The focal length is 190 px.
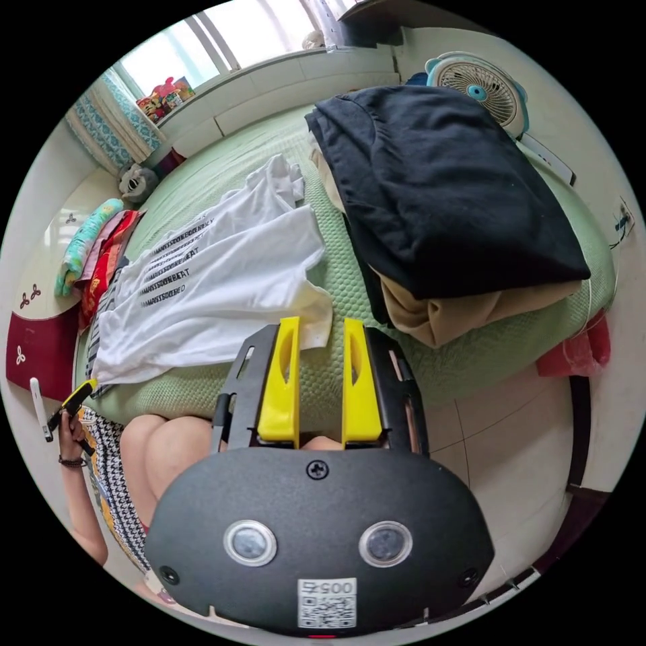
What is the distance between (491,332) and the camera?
139 mm

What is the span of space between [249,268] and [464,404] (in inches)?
26.97

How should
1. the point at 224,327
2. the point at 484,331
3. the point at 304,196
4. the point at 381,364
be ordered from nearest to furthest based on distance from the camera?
the point at 381,364 < the point at 484,331 < the point at 224,327 < the point at 304,196

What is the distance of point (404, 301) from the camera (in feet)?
0.366

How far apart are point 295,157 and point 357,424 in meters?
0.464

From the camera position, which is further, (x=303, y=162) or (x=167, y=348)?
(x=303, y=162)

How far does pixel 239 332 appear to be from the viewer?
188mm

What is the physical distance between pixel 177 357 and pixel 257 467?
0.235 metres

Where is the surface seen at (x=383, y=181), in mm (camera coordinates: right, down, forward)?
(32, -78, 82)

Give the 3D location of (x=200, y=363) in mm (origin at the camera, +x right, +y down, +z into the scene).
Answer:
(-146, 44, 190)

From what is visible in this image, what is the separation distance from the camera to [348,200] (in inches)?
4.07

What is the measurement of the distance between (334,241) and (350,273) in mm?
49

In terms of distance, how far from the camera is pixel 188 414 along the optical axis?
20.3cm

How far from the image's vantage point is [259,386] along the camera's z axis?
0.244 feet

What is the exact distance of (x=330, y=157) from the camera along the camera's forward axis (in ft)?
0.423

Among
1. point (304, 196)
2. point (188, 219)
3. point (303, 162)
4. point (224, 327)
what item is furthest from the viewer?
point (188, 219)

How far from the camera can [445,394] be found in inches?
6.33

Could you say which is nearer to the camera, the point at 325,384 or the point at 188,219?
the point at 325,384

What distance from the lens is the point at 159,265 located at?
0.296 metres

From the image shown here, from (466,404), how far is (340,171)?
685 millimetres

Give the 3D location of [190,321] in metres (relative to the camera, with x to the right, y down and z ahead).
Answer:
(-0.168, -0.005, 0.202)

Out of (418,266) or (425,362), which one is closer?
(418,266)

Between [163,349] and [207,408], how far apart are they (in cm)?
10.9
